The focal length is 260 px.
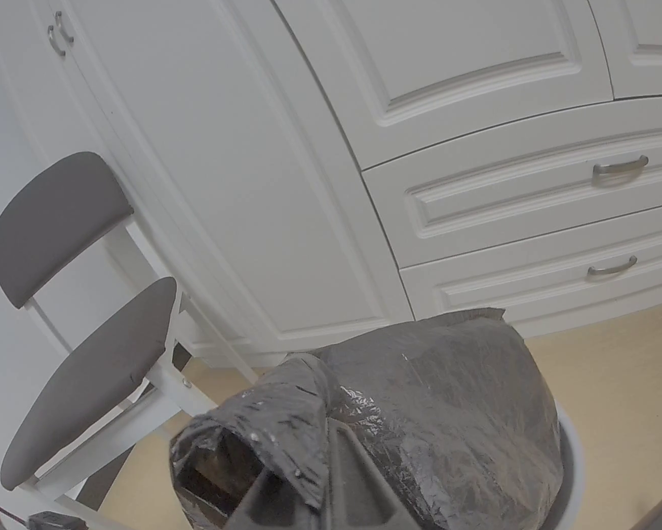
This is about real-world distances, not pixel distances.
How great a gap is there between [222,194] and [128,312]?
11.44 inches

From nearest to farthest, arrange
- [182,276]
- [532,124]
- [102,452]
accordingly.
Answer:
[102,452], [532,124], [182,276]

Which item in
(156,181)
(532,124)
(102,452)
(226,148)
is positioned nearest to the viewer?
(102,452)

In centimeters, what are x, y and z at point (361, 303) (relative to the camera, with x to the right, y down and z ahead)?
(6.3, 7.7, 52.8)

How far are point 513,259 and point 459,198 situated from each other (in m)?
0.148

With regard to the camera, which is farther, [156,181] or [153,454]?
[153,454]

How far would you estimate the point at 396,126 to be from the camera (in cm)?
33.4

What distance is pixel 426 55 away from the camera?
27.3 centimetres

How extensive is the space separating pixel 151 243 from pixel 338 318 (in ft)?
1.618

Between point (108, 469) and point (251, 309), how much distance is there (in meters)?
0.852

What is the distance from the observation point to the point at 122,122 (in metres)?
0.394

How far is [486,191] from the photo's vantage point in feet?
1.148

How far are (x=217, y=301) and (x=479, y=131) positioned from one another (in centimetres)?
64.9

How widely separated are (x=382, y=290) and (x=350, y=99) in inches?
12.94

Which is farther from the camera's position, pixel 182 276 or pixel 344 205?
pixel 182 276

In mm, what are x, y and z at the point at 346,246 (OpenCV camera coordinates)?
(28, -33, 460)

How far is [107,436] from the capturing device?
20.9 centimetres

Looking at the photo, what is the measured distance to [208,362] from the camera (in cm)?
86.5

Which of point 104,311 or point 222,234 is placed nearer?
point 222,234

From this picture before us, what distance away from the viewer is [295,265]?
51.0cm

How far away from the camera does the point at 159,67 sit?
328mm

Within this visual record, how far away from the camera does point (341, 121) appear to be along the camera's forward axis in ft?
1.134

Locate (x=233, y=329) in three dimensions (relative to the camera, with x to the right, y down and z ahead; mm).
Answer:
(-273, 179, 689)
